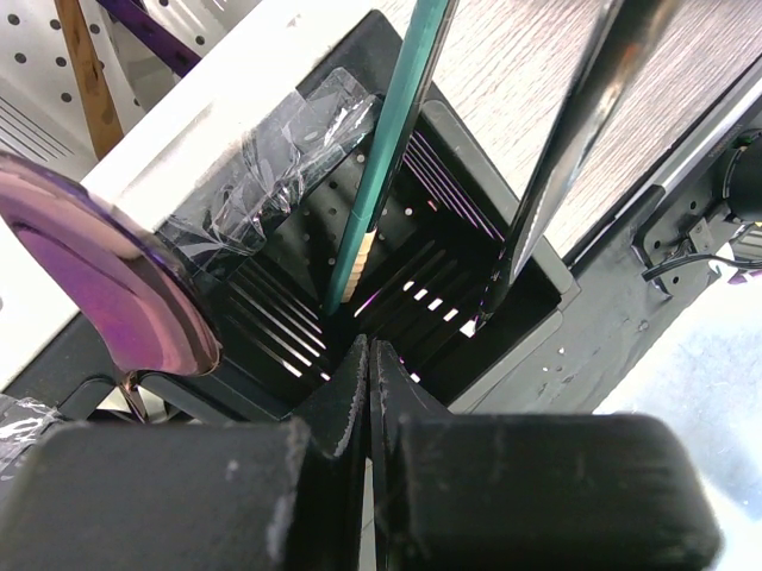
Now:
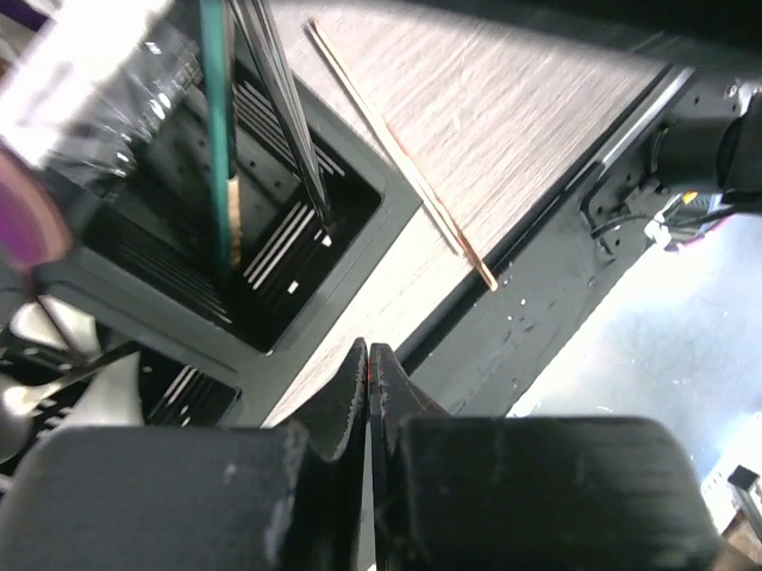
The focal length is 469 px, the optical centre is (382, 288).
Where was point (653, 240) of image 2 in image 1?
[717, 274]
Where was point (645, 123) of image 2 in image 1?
[715, 140]
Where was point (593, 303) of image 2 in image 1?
[643, 348]
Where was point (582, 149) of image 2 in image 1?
[639, 173]
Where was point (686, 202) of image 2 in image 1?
[757, 226]
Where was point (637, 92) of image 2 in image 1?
[707, 104]
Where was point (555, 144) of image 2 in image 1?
[606, 170]
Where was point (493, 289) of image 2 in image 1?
hidden
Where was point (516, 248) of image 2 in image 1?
hidden
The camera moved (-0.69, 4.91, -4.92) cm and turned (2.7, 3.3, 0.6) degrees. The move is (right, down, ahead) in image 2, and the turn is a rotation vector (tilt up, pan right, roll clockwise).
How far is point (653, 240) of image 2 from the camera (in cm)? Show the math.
Same point in image 1: (717, 274)
Lens distortion: small
Without the rotation = (717, 274) rotated by (-2.7, -3.3, -0.6) degrees = (678, 293)
Disparity in y = 293 − 240 = 53 px
Pixels from centre = 293 − 288 = 5 px
Depth = (focal length × move down − pixels from centre × move ahead) ÷ disparity = (469 × 4.91 − 5 × (-4.92)) ÷ 53 = (2302.79 − (-24.6)) ÷ 53 = 2327.39 ÷ 53 = 43.9 cm
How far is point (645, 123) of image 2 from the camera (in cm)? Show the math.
Same point in image 1: (715, 140)
Lens distortion: small
Without the rotation = (715, 140) rotated by (-2.7, -3.3, -0.6) degrees = (671, 166)
Disparity in y = 166 − 123 = 43 px
Pixels from centre = 166 − 288 = -122 px
Depth = (focal length × move down − pixels from centre × move ahead) ÷ disparity = (469 × 4.91 − (-122) × (-4.92)) ÷ 43 = (2302.79 − 600.24) ÷ 43 = 1702.55 ÷ 43 = 39.6 cm
